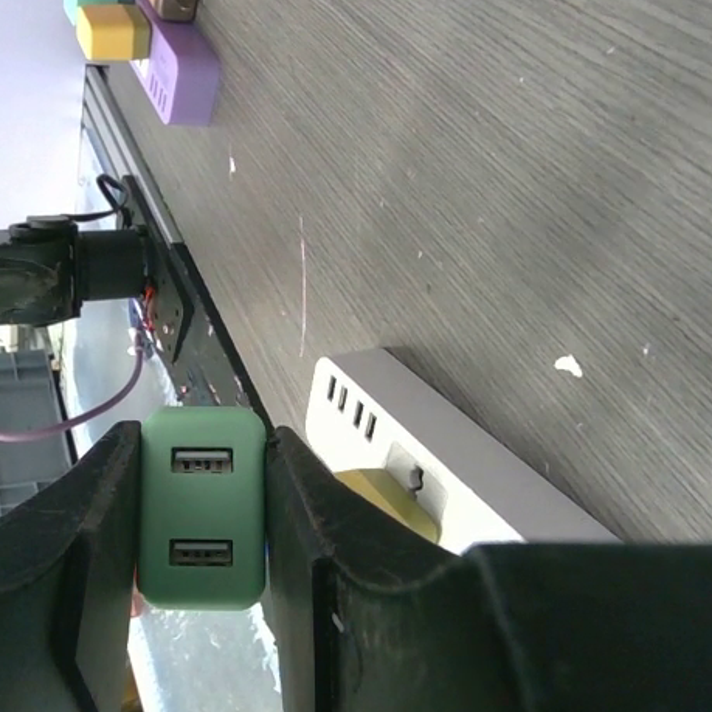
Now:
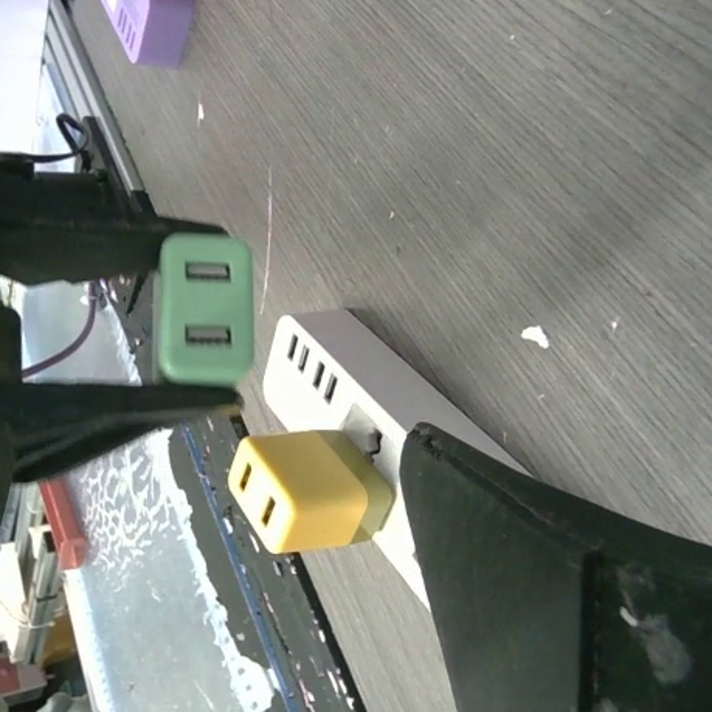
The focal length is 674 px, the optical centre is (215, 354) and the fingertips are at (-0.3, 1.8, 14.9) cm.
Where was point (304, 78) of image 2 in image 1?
[328, 128]
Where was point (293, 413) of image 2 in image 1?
[335, 453]
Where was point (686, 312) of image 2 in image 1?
out of view
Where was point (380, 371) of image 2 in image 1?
[419, 409]
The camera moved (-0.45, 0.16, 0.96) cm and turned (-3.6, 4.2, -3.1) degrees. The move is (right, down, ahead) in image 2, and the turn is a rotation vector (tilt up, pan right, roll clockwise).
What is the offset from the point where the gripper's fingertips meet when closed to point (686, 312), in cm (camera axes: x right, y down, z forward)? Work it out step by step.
In image 1: out of view, so can't triangulate
Estimated depth ≈ 17.5 cm
Right of the camera ≈ 12.4 cm
Down from the camera ≈ -1.1 cm
Offset = (right, down, depth) - fingertips = (12.4, -1.1, 17.5) - (-0.3, 1.8, 14.9) = (12.7, -2.9, 2.6) cm
Between the fingers? no
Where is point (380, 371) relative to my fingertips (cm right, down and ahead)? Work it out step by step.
In image 1: (419, 409)
Lens distortion: small
With the camera's turn undone = (419, 409) rotated by (3.6, -4.2, 3.1) degrees = (363, 375)
Parallax in x = 363 - 380 = -17 px
Pixels from centre = 363 - 215 = 148 px
Depth = (focal length * move right - pixels from centre * move ahead) / parallax = (674 * (-0.45) - 148 * 0.96) / (-17) = (-303.3 - 142.08) / (-17) = -445.38 / (-17) = 26.2 cm
Right of the camera = (x - centre x) * depth / focal length = (380 - 215) * 26.2 / 674 = 6.4 cm
Down from the camera = (y - centre y) * depth / focal length = (371 - 354) * 26.2 / 674 = 0.7 cm
Offset = (right, down, depth) - fingertips = (6.4, 0.7, 26.2) - (-0.3, 1.8, 14.9) = (6.7, -1.1, 11.3) cm
Between the fingers? no
